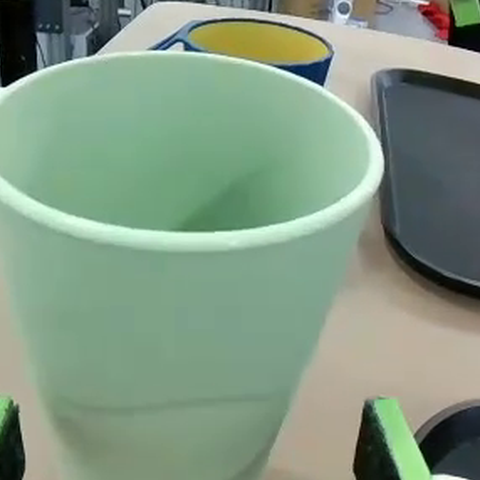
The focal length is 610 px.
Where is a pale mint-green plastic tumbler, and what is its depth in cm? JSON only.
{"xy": [178, 198], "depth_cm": 17.7}
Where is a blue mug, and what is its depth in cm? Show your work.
Location: (297, 47)
Endpoints: (179, 28), (331, 60)
Size in the image = √((331 - 179)² + (60 - 28)²) = 155 px
Real size ≈ 8.0 cm
Depth = focal length · real size / size in the image = 610 · 8.0 / 155 = 31.5 cm
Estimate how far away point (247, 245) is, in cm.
9.6
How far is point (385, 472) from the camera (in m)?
0.108
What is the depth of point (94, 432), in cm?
13.5
